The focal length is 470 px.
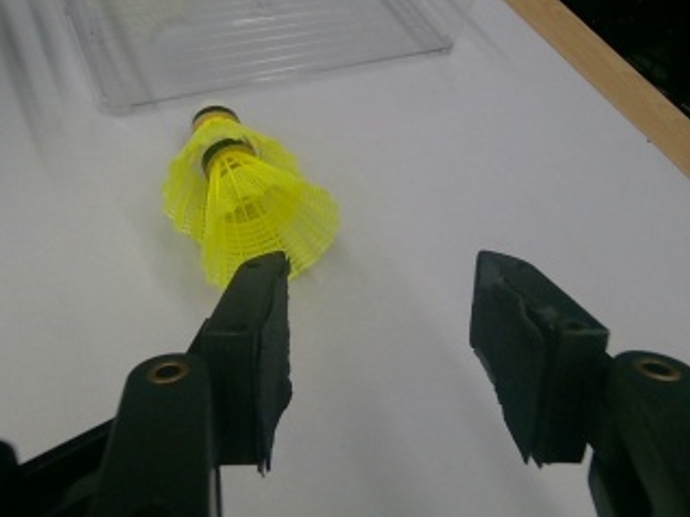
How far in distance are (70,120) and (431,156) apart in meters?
0.212

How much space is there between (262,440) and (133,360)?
149 millimetres

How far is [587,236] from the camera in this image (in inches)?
11.44

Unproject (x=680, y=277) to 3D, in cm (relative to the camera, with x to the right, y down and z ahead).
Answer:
(20.6, 1.2, 28.9)

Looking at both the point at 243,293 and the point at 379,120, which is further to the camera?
the point at 379,120

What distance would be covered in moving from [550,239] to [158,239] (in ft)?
0.730

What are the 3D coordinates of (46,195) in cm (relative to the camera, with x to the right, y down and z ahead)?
(-14.9, -3.1, 23.1)

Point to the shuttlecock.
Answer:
(245,202)

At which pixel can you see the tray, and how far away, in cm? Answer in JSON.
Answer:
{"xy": [251, 40], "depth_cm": 31.9}

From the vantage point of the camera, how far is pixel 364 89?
31.6cm

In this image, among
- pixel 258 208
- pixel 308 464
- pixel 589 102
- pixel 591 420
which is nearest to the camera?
pixel 591 420

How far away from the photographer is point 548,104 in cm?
34.9

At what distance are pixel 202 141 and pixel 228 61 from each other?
0.366 feet

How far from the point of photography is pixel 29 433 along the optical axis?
0.589ft

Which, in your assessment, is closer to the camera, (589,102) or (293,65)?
(293,65)

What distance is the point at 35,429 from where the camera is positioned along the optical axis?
180 millimetres

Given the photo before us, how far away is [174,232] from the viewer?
236 mm

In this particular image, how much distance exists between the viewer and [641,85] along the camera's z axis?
42.3cm

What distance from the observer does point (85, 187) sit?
0.238 meters
